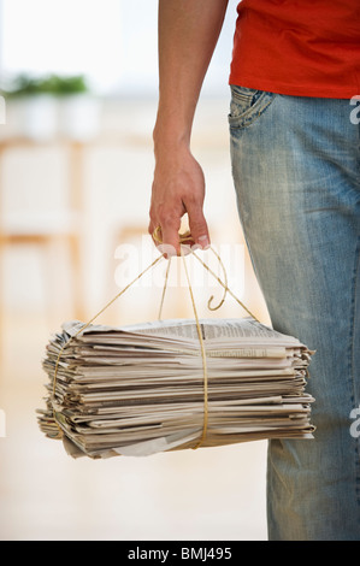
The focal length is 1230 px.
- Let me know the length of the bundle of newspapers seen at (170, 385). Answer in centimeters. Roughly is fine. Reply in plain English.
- Measured along its longest side, the bundle of newspapers seen at (170, 385) is about 37cm.
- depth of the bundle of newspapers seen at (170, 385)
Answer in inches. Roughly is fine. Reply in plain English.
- The bundle of newspapers seen at (170, 385) is at a depth of 69in.
